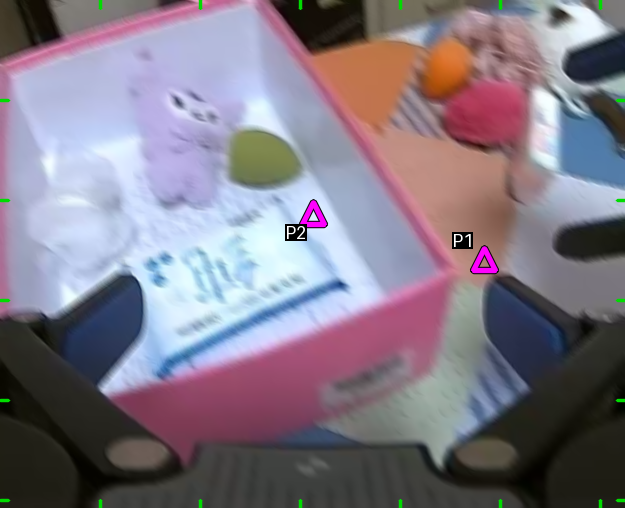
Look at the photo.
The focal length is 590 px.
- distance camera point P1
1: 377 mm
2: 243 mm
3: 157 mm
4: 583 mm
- 1
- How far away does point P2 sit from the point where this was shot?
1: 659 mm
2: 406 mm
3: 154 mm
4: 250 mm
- 2
